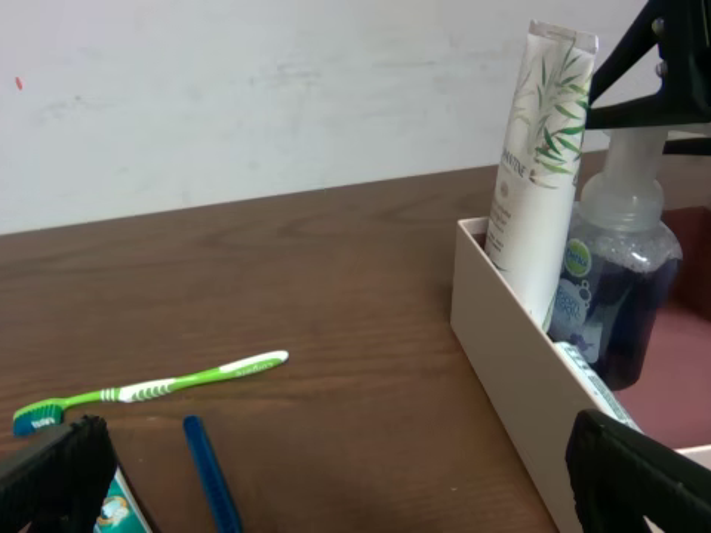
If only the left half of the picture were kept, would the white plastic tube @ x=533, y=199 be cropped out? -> yes
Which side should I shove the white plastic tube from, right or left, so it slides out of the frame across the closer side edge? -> left
